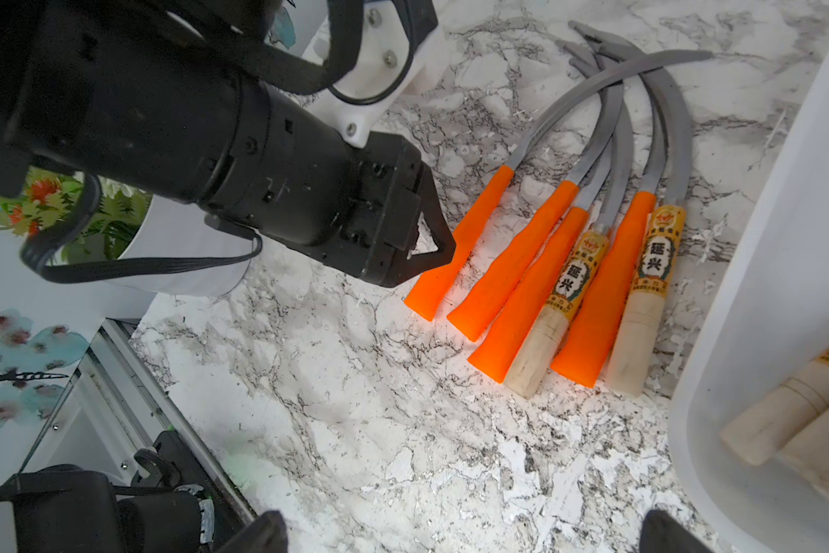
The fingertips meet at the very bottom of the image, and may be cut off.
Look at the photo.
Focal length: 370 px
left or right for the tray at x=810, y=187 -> The answer is right.
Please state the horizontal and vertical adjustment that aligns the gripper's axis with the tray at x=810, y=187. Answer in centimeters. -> Go 23.9 centimeters right and 5.5 centimeters up.
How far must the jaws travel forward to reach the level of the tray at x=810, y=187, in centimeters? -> About 19.8 centimeters.
